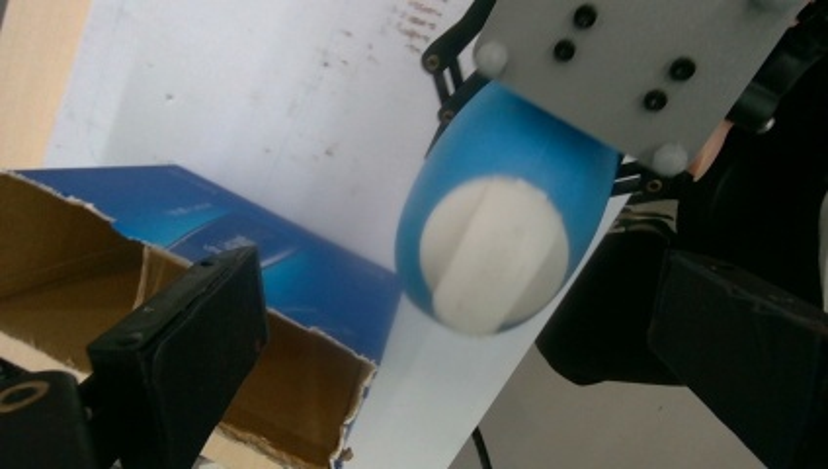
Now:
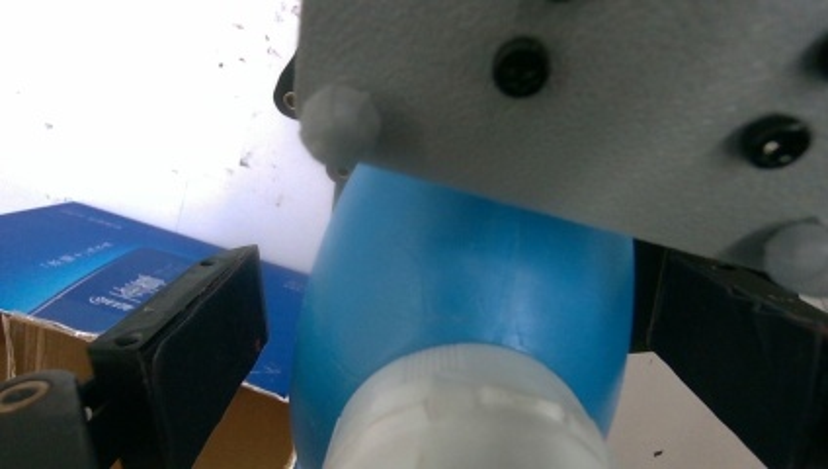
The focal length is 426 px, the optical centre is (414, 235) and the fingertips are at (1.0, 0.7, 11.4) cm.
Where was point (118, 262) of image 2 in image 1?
[219, 221]
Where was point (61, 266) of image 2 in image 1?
[179, 216]
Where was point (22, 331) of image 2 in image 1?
[154, 262]
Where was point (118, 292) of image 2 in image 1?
[223, 244]
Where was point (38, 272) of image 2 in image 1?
[163, 218]
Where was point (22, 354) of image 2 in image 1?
[150, 282]
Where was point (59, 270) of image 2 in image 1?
[178, 219]
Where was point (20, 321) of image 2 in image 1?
[156, 254]
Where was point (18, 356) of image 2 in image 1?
[148, 282]
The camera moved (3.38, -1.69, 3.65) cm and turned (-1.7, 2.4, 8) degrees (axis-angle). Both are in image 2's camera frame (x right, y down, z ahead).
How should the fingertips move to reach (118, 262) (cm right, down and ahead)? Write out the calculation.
Same point in image 1: (219, 221)
Lens distortion: small
Corrected for the turn = (219, 221) rotated by (1.7, -2.4, -8) degrees = (196, 237)
Disparity in x = 196 - 118 = 78 px
Pixels from centre = 196 - 414 = -218 px
Depth = (focal length × move right - pixels from centre × move ahead) / disparity = (426 × 3.38 - (-218) × 3.65) / 78 = (1439.88 - (-795.7)) / 78 = 2235.58 / 78 = 28.7 cm
Right of the camera ≈ -20.2 cm
Down from the camera ≈ 1.9 cm
From the fingertips = (right, down, depth) - fingertips = (-20.2, 1.9, 28.7) - (1.0, 0.7, 11.4) = (-21.2, 1.2, 17.3) cm
Between the fingers? no
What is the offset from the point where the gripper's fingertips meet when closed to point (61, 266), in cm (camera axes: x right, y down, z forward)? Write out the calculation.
Same point in image 1: (179, 216)
Lens distortion: small
Corrected for the turn = (179, 216) rotated by (1.7, -2.4, -8) degrees = (154, 238)
Disparity in x = 154 - 61 = 93 px
Pixels from centre = 154 - 414 = -260 px
Depth = (focal length × move right - pixels from centre × move ahead) / disparity = (426 × 3.38 - (-260) × 3.65) / 93 = (1439.88 - (-949)) / 93 = 2388.88 / 93 = 25.7 cm
Right of the camera ≈ -21.6 cm
Down from the camera ≈ 1.9 cm
From the fingertips = (right, down, depth) - fingertips = (-21.6, 1.9, 25.7) - (1.0, 0.7, 11.4) = (-22.6, 1.2, 14.3) cm
Between the fingers? no
